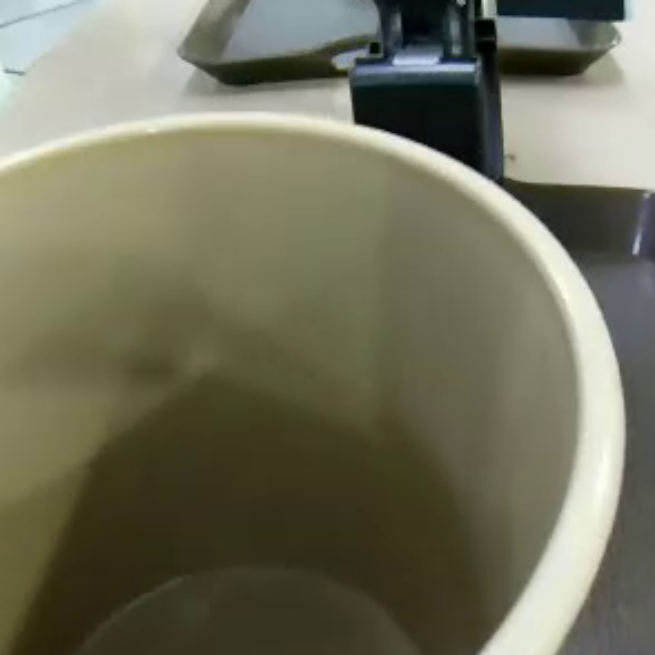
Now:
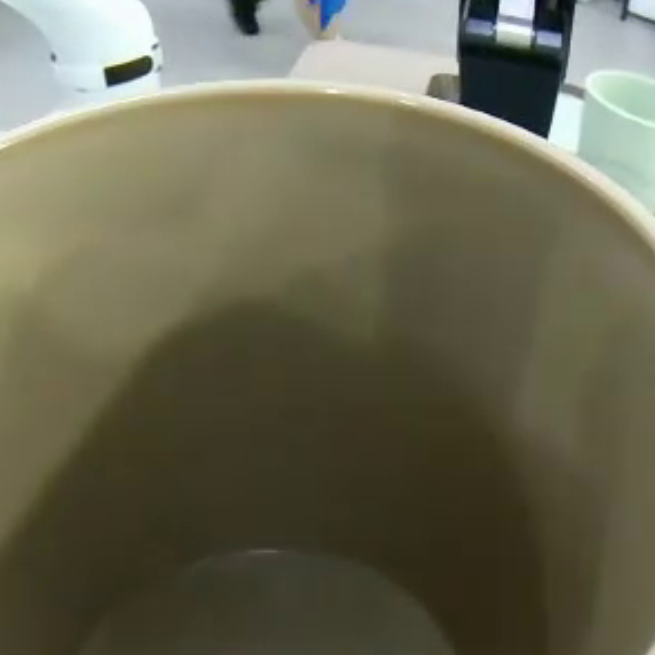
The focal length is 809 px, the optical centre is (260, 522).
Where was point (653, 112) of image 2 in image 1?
out of view
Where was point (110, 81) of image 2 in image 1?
out of view
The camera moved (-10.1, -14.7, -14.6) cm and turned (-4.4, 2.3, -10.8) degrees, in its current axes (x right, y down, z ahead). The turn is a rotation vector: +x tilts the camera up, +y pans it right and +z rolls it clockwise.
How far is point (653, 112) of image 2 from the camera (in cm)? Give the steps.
Match in image 1: out of view, so can't triangulate
Depth ≈ 50.8 cm
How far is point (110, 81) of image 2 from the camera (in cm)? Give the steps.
Match in image 1: out of view, so can't triangulate
Depth ≈ 75.2 cm
